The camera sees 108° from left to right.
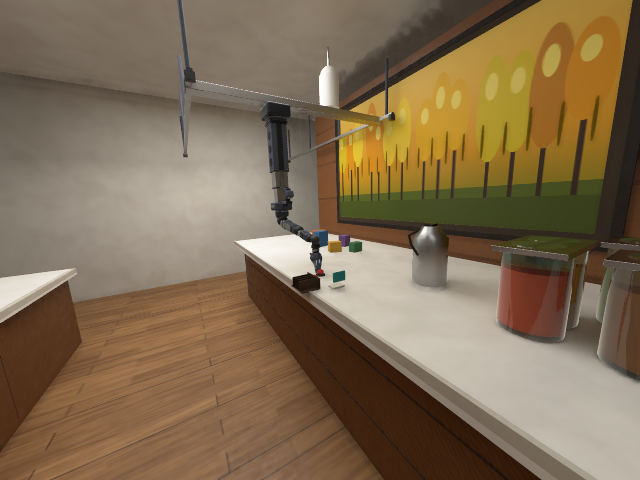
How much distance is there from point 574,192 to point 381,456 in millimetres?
2033

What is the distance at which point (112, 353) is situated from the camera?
245.9 centimetres

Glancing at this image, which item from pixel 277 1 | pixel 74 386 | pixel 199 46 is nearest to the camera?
pixel 74 386

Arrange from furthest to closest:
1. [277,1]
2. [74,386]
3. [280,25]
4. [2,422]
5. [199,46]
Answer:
[199,46]
[280,25]
[277,1]
[74,386]
[2,422]

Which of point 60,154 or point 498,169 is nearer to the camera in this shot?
point 498,169

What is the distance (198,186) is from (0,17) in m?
2.67

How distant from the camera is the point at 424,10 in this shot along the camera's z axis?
2.43m

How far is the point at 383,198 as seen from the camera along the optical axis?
9.785ft

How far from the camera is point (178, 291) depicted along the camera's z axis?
4.17 metres

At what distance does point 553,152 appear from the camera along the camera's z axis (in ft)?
5.22

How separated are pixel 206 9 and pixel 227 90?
1.22 metres

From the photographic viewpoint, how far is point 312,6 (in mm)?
2328

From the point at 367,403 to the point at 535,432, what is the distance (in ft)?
2.93

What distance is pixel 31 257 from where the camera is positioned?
3.56 meters

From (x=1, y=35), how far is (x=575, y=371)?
5433mm

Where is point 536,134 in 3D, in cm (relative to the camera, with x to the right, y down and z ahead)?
(155.3, -75.7, 165.6)

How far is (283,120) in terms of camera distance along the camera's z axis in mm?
2129

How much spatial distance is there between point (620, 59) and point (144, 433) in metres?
3.75

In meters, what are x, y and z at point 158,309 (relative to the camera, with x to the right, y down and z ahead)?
(-2.430, 1.046, 3.472)

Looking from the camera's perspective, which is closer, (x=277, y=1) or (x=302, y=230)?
(x=302, y=230)

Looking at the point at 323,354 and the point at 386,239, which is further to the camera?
the point at 386,239

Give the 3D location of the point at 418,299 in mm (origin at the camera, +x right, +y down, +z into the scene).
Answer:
(582, 352, 1363)

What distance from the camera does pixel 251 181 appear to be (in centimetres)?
508.4
